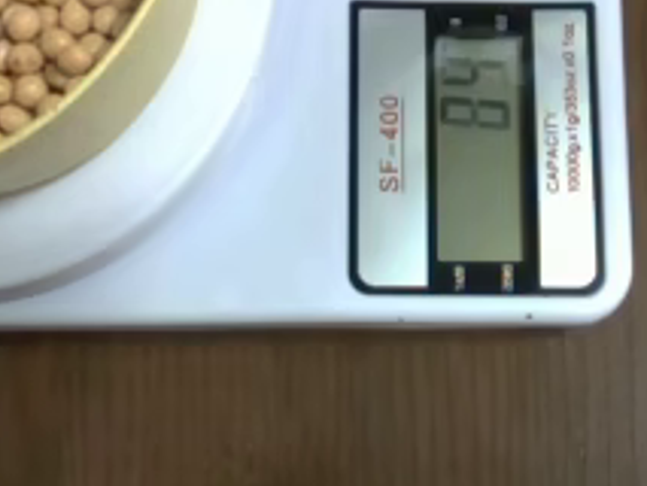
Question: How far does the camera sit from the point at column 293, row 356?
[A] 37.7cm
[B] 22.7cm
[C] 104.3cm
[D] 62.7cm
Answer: [B] 22.7cm

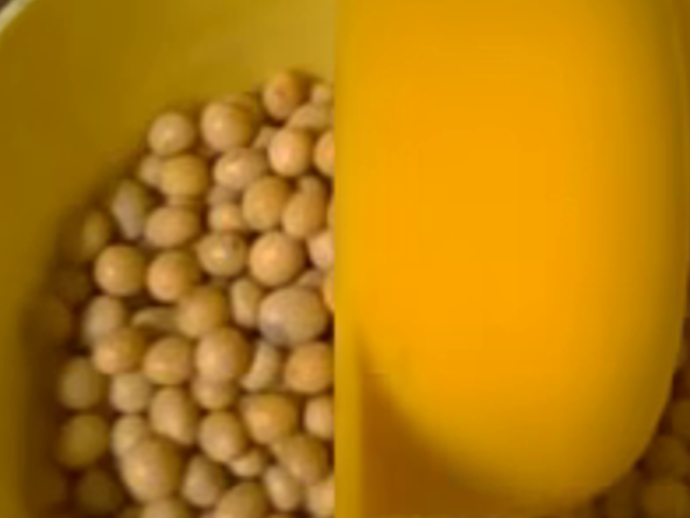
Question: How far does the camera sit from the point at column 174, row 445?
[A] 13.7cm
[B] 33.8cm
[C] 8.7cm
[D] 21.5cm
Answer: [A] 13.7cm

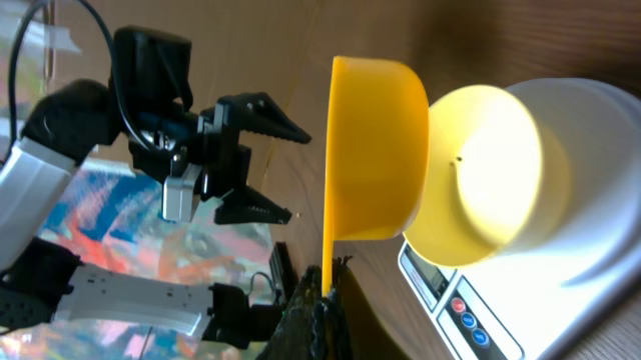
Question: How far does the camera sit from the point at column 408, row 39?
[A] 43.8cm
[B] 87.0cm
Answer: [A] 43.8cm

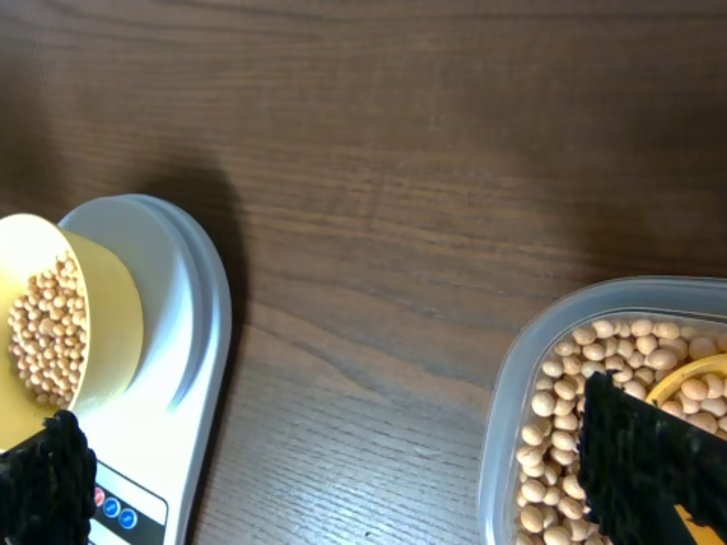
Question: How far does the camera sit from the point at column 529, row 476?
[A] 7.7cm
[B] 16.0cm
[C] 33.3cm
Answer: [B] 16.0cm

